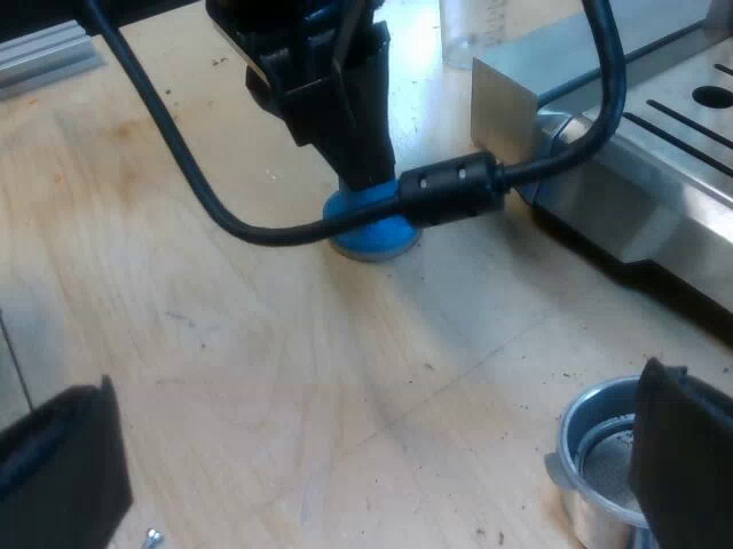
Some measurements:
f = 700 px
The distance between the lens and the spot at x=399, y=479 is 262 mm.
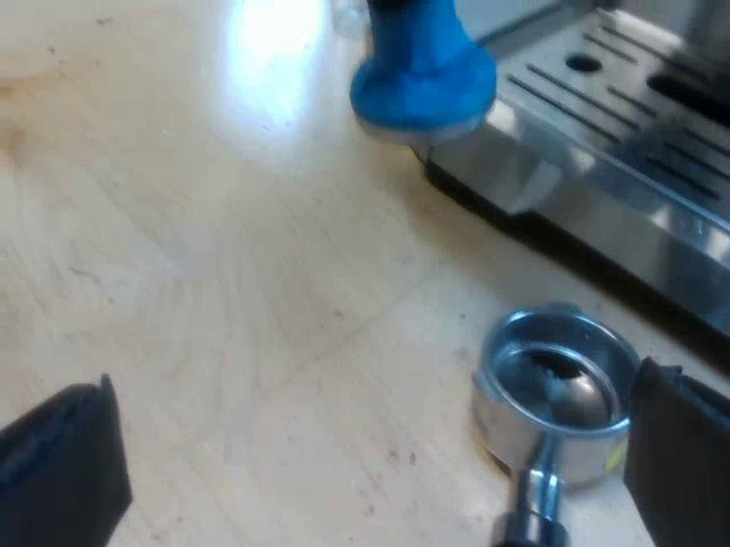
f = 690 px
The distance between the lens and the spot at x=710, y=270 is 276 mm.
